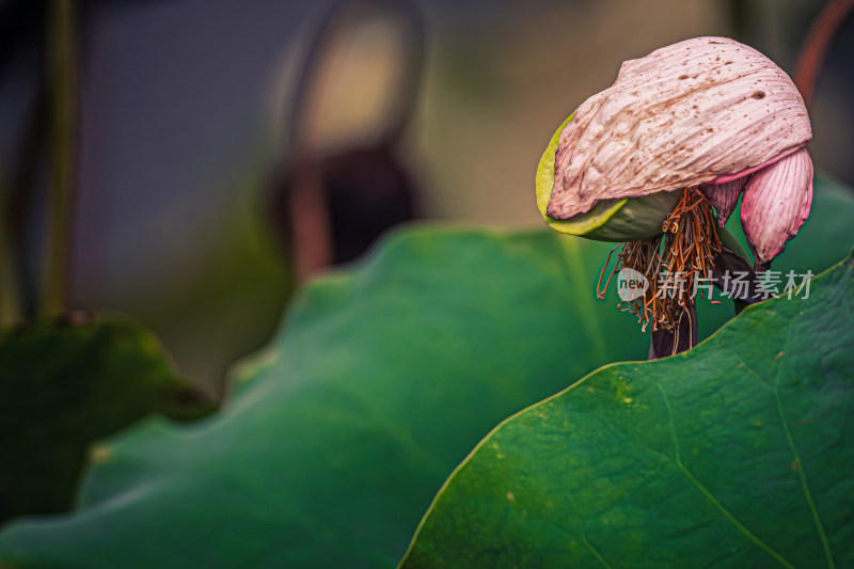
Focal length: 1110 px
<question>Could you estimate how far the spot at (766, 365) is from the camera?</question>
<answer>0.407 m</answer>
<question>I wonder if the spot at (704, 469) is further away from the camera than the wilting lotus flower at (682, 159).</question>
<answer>yes</answer>
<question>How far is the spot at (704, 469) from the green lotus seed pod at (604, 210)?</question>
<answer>0.117 m</answer>
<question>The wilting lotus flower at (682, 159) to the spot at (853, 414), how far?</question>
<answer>0.116 m</answer>
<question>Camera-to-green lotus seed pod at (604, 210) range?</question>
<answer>0.359 m</answer>
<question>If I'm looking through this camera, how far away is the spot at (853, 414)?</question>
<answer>0.392 m</answer>
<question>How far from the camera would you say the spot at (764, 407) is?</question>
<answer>0.405 m</answer>
